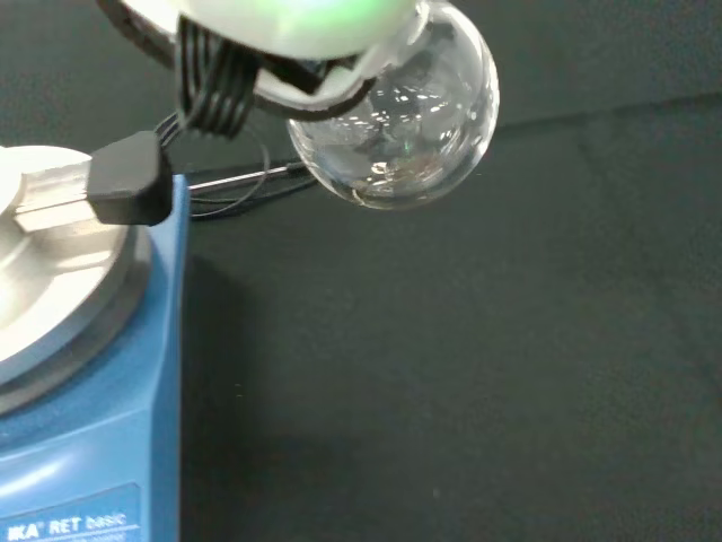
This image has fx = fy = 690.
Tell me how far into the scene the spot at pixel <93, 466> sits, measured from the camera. 25.5 cm
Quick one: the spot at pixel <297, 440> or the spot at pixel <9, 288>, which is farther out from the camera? the spot at pixel <297, 440>
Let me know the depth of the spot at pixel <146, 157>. 28.1 cm
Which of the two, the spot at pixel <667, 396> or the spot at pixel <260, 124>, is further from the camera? the spot at pixel <260, 124>
